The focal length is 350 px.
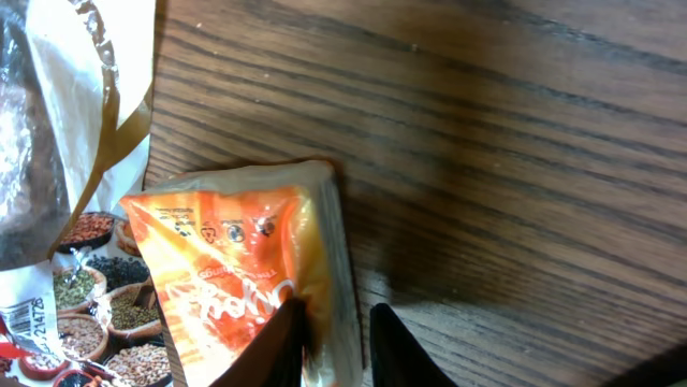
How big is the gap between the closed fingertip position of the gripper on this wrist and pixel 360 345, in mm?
19

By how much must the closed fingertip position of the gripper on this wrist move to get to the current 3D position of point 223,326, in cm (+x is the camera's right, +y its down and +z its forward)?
(-3.3, 0.3, 0.4)

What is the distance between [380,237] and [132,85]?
85 mm

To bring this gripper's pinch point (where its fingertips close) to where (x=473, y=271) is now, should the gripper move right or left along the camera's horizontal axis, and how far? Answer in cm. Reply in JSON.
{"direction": "right", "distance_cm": 3.6}

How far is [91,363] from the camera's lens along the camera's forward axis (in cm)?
10.8

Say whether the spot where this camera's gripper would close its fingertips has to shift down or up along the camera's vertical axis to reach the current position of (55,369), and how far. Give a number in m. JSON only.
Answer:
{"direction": "down", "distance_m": 0.028}

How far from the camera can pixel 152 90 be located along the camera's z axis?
0.344ft

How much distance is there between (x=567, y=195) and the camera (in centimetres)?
7.9

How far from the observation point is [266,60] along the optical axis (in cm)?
9.1

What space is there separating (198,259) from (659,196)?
0.363ft

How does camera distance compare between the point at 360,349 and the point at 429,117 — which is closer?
the point at 429,117

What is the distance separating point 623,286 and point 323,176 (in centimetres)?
7.7

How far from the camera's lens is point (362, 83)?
3.37 inches

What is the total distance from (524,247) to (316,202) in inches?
2.08

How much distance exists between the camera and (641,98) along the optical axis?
7.0 cm

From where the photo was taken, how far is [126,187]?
0.372 feet

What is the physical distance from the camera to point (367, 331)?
109 mm

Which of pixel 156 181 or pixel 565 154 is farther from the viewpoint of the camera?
pixel 156 181

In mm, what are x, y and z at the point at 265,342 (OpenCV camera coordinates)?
(-15, 30, 69)

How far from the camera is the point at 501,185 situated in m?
0.08

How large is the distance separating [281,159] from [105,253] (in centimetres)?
6.7

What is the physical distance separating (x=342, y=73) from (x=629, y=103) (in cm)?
6.2

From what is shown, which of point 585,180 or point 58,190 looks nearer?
point 585,180

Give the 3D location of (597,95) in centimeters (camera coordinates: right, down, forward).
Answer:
(5.3, -2.0, 7.2)

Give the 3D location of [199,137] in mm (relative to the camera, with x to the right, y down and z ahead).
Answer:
(-43, -17, 105)
